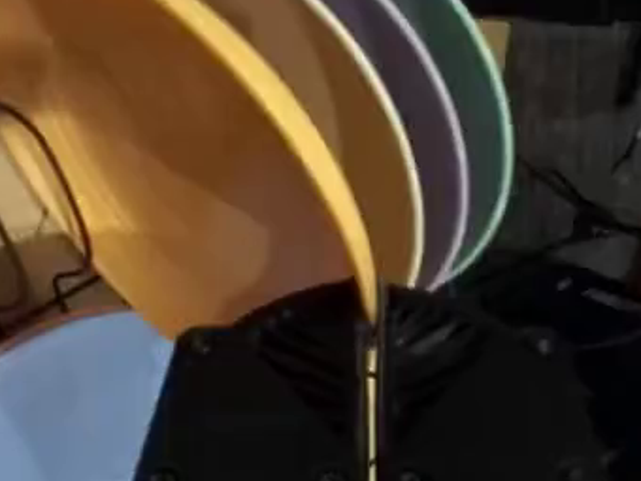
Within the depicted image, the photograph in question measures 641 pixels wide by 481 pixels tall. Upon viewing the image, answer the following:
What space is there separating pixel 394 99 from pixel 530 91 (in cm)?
209.5

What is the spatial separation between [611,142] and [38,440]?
9.195ft

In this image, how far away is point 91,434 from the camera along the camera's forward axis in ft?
1.097

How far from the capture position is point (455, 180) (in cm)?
23.3

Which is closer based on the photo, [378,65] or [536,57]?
[378,65]

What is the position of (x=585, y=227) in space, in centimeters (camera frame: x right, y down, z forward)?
(89.4, -4.5, 227.5)

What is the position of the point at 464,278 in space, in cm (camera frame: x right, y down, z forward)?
(44.7, 11.7, 211.0)

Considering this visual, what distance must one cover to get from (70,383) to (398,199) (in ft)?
0.617

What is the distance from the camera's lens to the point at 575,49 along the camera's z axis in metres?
2.325

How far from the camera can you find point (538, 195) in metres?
2.334

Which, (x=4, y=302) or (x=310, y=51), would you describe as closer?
(x=310, y=51)

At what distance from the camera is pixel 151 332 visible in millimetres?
331

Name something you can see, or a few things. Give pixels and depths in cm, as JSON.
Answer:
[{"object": "lilac plate", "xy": [436, 148], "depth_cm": 23.0}]

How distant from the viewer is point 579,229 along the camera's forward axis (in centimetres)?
229.9

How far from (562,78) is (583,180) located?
0.497 m

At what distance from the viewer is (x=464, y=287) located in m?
2.121

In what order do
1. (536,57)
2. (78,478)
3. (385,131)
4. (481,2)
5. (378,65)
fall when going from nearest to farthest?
(385,131)
(378,65)
(78,478)
(481,2)
(536,57)

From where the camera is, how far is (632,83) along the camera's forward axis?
8.960 ft
